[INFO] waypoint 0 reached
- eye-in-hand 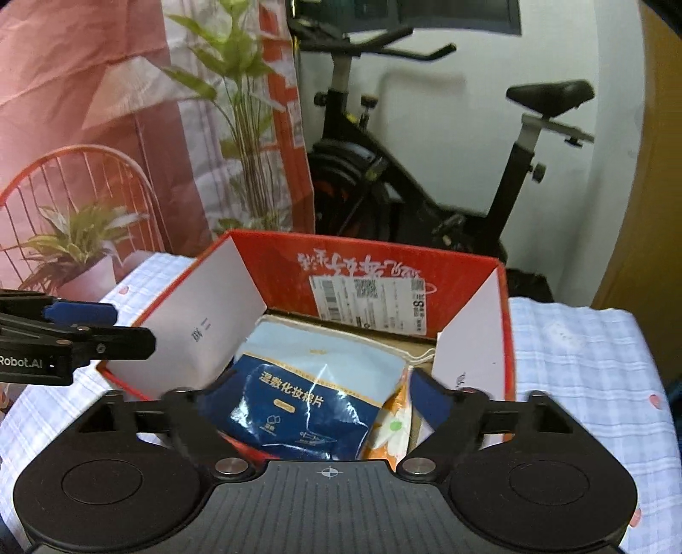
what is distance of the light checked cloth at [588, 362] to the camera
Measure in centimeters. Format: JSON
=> {"estimate_cm": 29.8}
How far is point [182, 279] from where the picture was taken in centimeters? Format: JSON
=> {"estimate_cm": 30.3}
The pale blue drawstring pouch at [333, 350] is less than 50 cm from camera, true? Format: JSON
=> {"estimate": true}
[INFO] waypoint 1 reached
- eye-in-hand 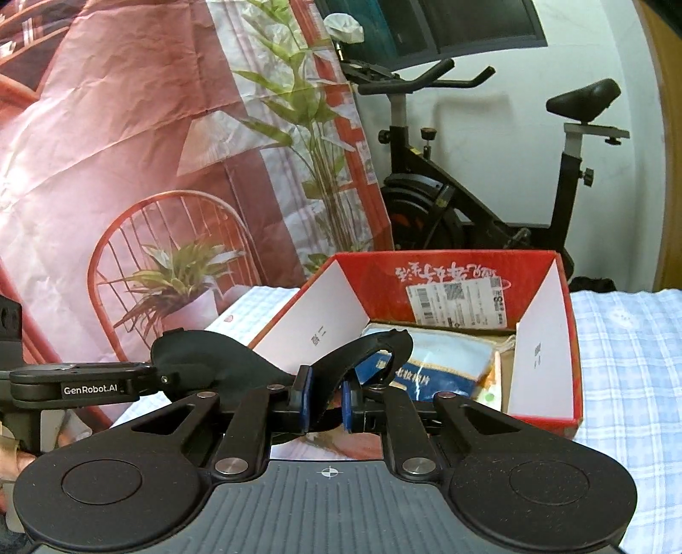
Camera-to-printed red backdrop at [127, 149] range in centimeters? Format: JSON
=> {"estimate_cm": 50.8}
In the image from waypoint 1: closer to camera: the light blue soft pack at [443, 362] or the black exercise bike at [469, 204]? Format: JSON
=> {"estimate": "light blue soft pack"}
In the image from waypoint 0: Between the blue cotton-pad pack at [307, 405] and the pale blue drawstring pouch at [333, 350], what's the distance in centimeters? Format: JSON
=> {"estimate_cm": 7.1}
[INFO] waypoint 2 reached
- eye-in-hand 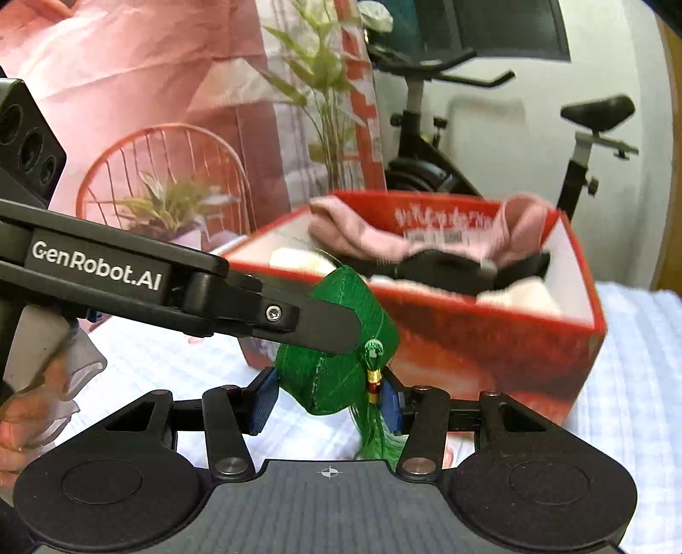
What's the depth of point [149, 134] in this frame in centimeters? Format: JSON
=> {"estimate_cm": 51.3}
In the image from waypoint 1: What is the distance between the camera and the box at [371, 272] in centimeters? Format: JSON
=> {"estimate_cm": 43.7}
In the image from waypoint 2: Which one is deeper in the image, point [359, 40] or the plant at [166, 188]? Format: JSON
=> {"estimate": "point [359, 40]"}
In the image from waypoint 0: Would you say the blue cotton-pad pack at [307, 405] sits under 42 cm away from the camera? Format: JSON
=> {"estimate": true}
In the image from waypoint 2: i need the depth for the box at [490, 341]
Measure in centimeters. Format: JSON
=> {"estimate_cm": 16.4}
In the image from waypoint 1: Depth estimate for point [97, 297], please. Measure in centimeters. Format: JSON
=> {"estimate_cm": 53.0}
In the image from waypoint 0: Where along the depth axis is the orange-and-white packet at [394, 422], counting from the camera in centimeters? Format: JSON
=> {"estimate_cm": 26.3}
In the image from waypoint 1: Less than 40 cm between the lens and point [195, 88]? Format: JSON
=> {"estimate": false}
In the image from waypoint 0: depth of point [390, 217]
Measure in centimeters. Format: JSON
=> {"estimate_cm": 102.6}
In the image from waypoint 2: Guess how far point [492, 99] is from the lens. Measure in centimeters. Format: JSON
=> {"estimate_cm": 91.1}
